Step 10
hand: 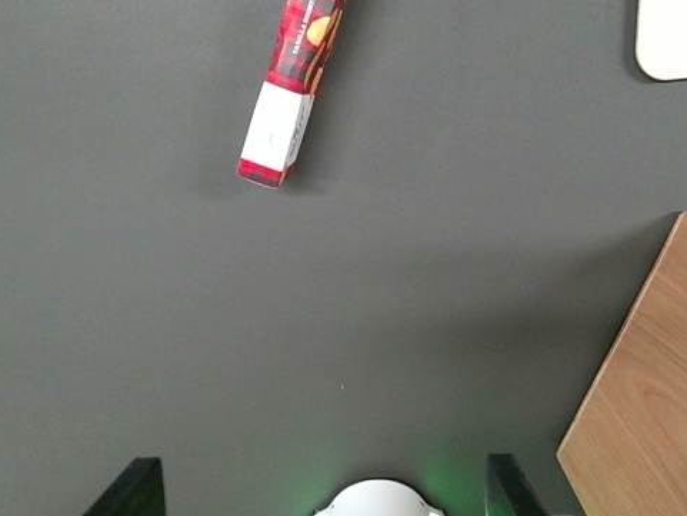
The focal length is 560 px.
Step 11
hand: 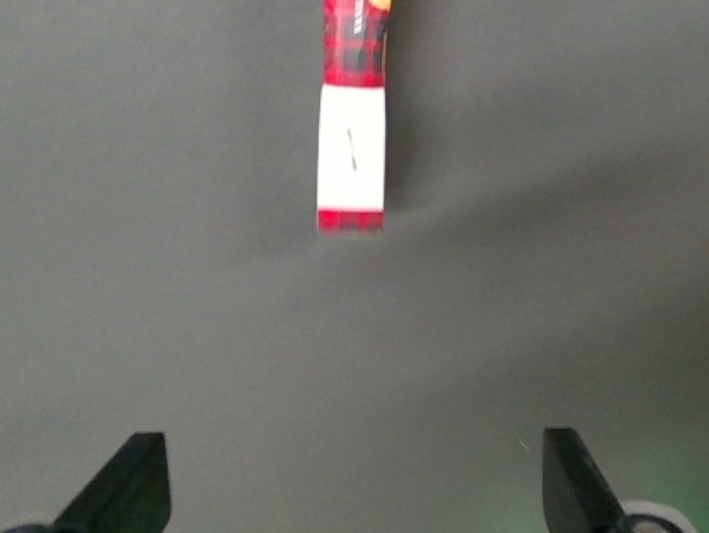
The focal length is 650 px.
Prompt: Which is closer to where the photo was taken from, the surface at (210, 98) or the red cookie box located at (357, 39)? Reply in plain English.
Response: Comparing the surface at (210, 98) and the red cookie box located at (357, 39), the smaller distance from the camera belongs to the red cookie box located at (357, 39).

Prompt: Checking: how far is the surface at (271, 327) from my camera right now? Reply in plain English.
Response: Along the camera's viewing axis, the surface at (271, 327) is 0.530 m out.

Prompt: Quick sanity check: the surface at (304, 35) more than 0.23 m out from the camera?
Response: yes

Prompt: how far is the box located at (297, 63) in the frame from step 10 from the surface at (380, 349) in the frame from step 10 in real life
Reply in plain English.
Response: Straight-line distance, the surface at (380, 349) in the frame from step 10 to the box located at (297, 63) in the frame from step 10: 0.343 m.

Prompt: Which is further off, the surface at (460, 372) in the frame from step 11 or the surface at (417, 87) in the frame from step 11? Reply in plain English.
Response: Of the surface at (460, 372) in the frame from step 11 and the surface at (417, 87) in the frame from step 11, the more distant from the viewpoint is the surface at (460, 372) in the frame from step 11.

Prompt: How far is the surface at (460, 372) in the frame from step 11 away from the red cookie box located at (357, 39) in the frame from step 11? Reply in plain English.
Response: The distance separating the surface at (460, 372) in the frame from step 11 and the red cookie box located at (357, 39) in the frame from step 11 is roughly 0.300 m.

